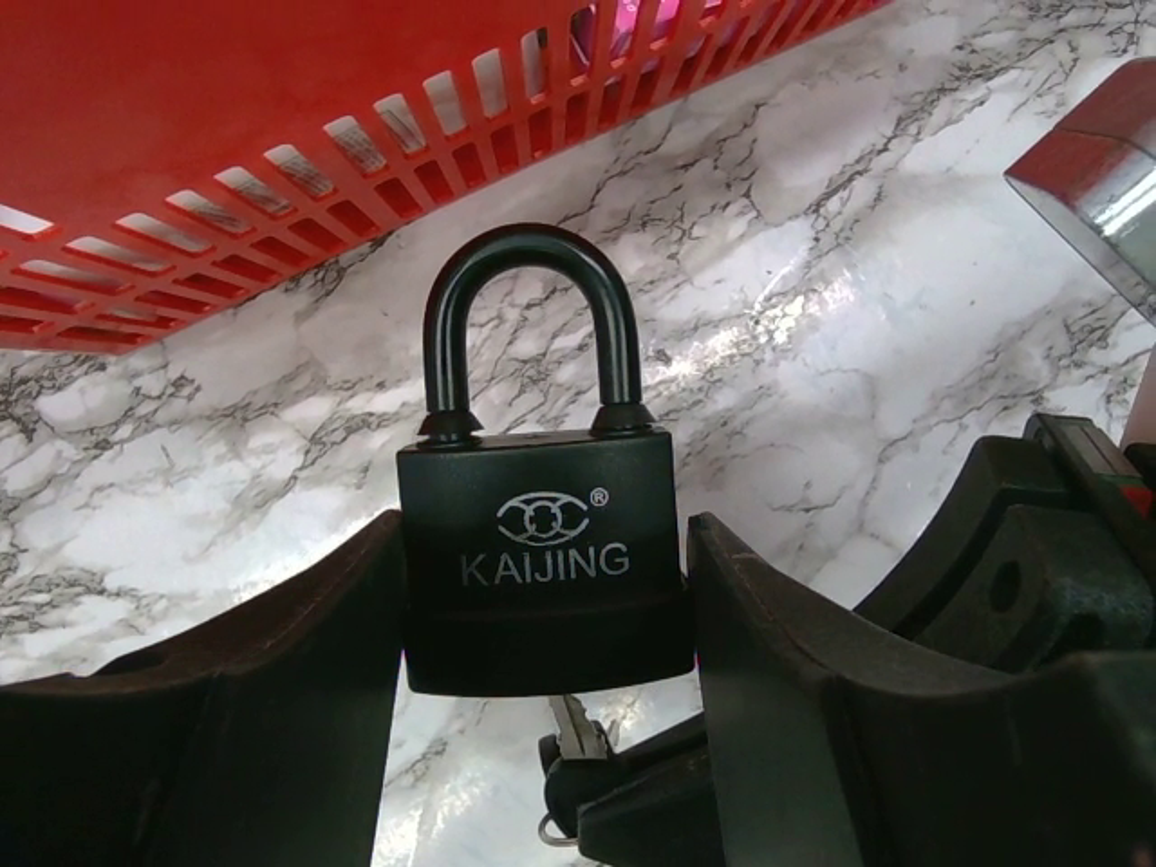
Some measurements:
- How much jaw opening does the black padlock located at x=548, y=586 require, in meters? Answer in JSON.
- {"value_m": 0.051}
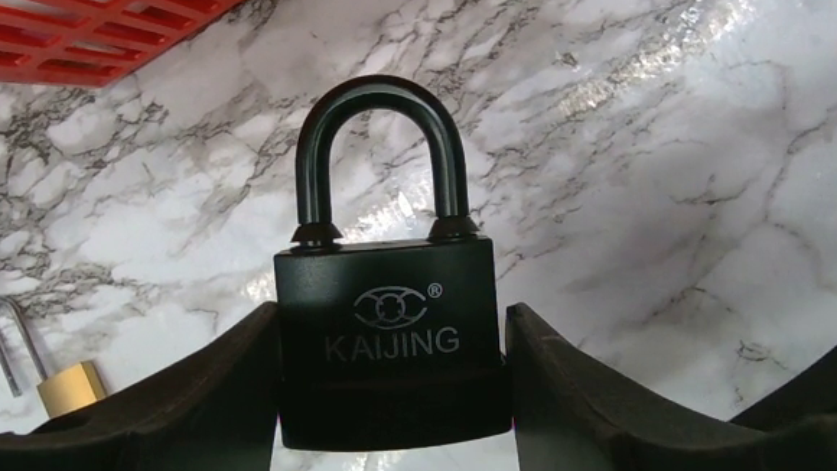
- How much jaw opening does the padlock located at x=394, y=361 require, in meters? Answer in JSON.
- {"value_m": 0.050}
